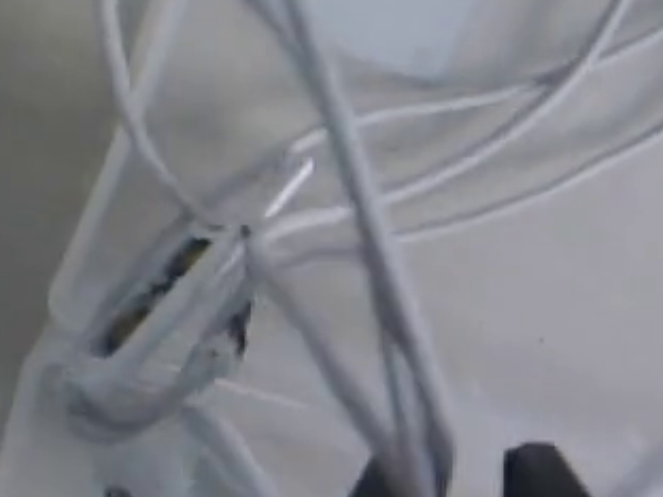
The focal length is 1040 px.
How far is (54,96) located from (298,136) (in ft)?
0.10

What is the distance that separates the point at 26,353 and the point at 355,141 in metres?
0.05

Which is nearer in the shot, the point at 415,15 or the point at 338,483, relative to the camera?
the point at 415,15

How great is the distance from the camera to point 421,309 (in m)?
0.14

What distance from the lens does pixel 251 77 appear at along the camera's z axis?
0.432 feet

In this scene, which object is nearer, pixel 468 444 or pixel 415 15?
pixel 415 15

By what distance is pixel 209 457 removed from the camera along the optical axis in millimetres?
147

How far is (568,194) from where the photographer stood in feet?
0.46

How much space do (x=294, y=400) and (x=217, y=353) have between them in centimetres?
1.7

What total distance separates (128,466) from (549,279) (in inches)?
2.44

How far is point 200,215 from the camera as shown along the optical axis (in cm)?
13.6

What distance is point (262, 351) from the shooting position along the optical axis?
0.14 meters

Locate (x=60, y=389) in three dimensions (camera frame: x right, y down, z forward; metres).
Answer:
(-0.035, 0.018, 0.142)

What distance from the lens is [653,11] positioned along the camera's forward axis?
0.13 metres

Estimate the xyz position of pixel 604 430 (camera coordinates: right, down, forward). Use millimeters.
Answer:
(41, 27, 153)

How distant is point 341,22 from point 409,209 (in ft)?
0.09

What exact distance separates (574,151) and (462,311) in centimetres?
2.7

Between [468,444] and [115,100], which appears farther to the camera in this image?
[468,444]

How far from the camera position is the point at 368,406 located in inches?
5.77

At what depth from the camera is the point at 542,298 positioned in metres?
0.14

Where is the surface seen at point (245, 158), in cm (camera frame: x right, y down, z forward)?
(-1.1, -1.1, 13.5)
